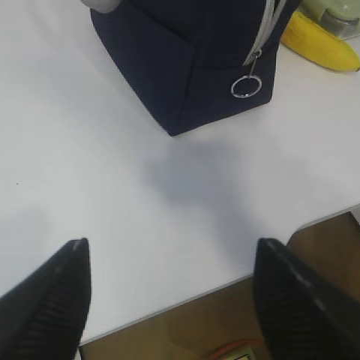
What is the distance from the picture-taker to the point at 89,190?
1.227 feet

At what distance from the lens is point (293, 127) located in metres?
0.44

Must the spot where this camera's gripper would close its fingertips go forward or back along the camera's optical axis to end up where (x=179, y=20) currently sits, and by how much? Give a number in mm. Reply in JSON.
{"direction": "forward", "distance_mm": 184}

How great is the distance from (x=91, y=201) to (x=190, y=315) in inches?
31.25

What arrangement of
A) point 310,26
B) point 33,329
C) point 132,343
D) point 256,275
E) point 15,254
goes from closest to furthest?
point 33,329 → point 256,275 → point 15,254 → point 310,26 → point 132,343

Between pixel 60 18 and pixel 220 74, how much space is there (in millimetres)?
282

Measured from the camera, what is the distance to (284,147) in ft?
1.39

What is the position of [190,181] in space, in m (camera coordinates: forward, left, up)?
(0.391, -0.011, -0.002)

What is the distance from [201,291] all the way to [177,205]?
0.285 ft

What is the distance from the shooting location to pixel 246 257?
35.7 centimetres

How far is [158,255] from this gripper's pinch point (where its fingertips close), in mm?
232

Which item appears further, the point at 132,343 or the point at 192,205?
the point at 132,343

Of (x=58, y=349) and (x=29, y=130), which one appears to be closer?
(x=58, y=349)

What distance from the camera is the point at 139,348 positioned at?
101.2 centimetres

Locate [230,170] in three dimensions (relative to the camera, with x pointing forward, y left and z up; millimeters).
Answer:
(402, -55, 10)

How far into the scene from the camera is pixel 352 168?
16.52 inches

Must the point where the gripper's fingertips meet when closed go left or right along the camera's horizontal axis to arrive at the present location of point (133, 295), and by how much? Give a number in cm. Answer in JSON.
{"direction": "left", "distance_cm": 3.9}

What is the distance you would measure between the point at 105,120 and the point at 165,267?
183mm

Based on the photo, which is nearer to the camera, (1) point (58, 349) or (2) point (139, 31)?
(1) point (58, 349)

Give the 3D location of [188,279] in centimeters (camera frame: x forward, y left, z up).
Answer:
(34.1, -0.8, -9.0)

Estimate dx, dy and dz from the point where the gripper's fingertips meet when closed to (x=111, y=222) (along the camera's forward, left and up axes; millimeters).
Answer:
(238, 65, -14)

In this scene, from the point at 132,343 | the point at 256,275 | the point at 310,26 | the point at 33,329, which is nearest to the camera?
the point at 33,329

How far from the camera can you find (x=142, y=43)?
364 mm

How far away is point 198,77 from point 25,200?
20.8 centimetres

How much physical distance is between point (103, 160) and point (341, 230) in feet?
3.53

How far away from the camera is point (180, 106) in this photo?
14.54 inches

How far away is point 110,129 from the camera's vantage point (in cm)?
41.5
